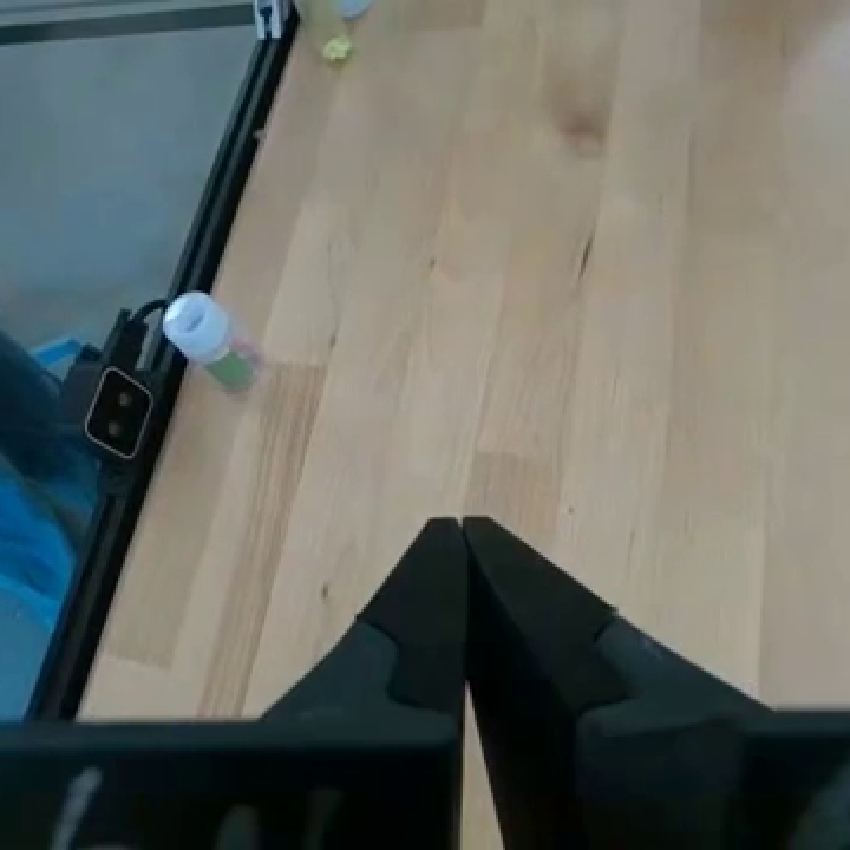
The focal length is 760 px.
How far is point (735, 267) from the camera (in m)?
0.405
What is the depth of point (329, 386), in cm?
44.6
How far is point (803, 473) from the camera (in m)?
0.356
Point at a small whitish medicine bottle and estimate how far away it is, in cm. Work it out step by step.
Position in the image: (197, 322)
Opposite edges: (172, 301), (253, 381)
Span in the image = sqrt((253 - 172)^2 + (381 - 301)^2) = 114 px
True span ≈ 6.7 cm
Depth = focal length * true span / span in the image = 760 * 6.7 / 114 = 44.7 cm
